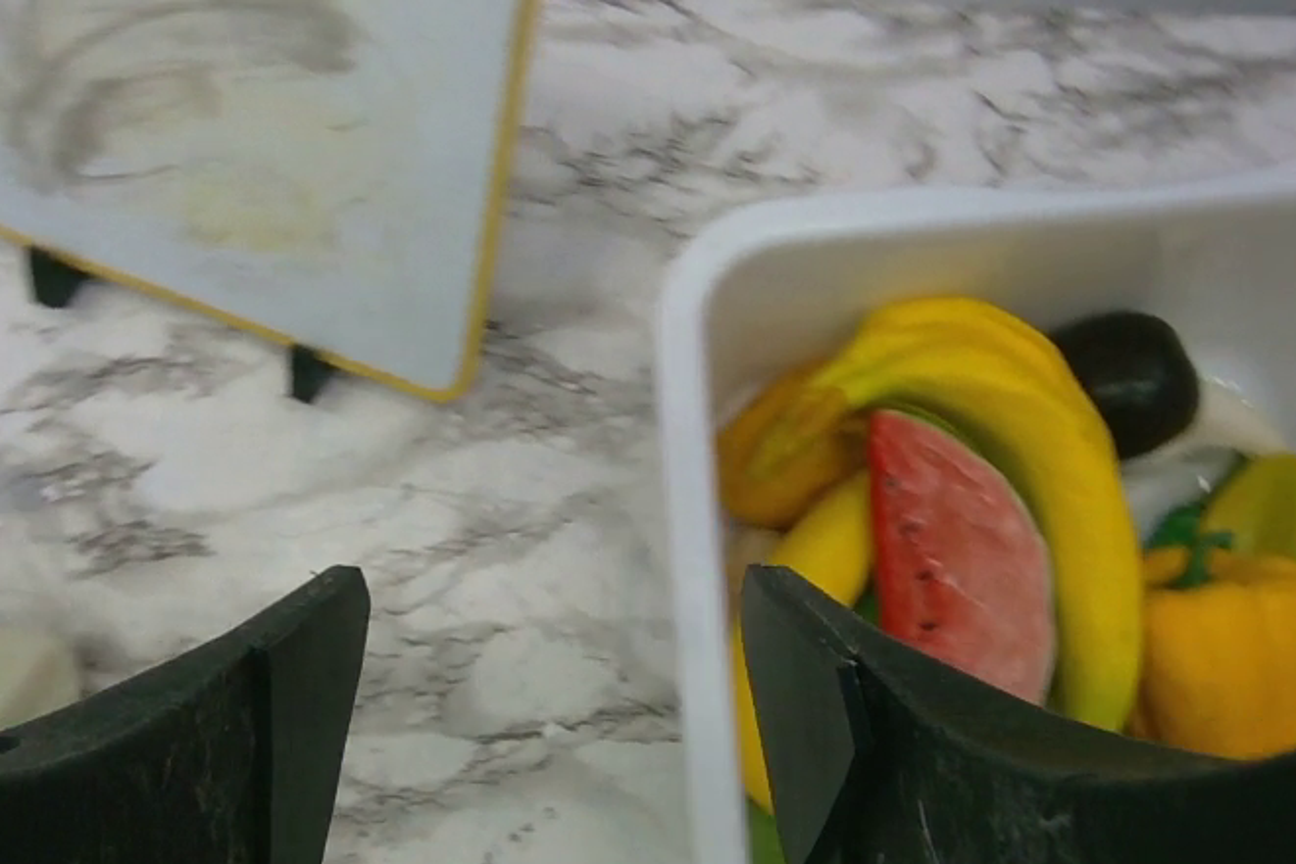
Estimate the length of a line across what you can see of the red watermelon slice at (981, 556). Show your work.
Physical size ~ 5.9 cm
Edge pixels: (876, 561), (1047, 553)
Size in the image = sqrt((1047 - 876)**2 + (561 - 553)**2) = 171 px
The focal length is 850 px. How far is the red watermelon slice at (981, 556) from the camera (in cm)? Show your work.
Depth = focal length * physical size / size in the image = 850 * 5.9 / 171 = 29.3 cm
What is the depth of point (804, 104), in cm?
44.3
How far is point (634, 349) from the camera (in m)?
0.42
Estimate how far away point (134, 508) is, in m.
0.42
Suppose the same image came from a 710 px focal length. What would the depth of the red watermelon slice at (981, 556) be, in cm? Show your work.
Depth = focal length * physical size / size in the image = 710 * 5.9 / 171 = 24.5 cm
